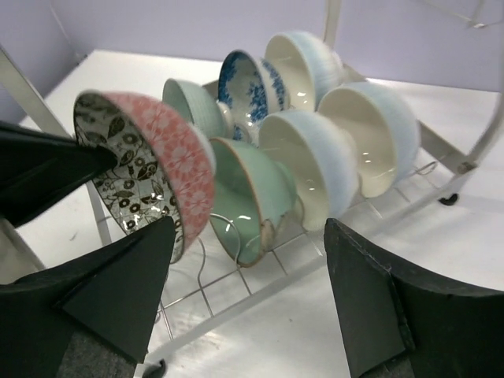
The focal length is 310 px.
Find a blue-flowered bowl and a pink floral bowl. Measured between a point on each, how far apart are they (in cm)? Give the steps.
Blue-flowered bowl: pixel (253, 90), depth ≈ 40.6 cm
Pink floral bowl: pixel (172, 185), depth ≈ 15.4 cm
Offset across the image ≈ 13.0 cm
Depth offset = 40.6 - 15.4 = 25.2 cm
Distance = √(offset across the image² + depth offset²) = √(13.0² + 25.2²) = 28.4 cm
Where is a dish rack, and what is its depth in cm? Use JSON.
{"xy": [443, 161], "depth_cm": 34.9}
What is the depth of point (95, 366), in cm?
8.3
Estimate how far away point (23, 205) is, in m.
0.202
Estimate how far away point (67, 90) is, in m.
0.551
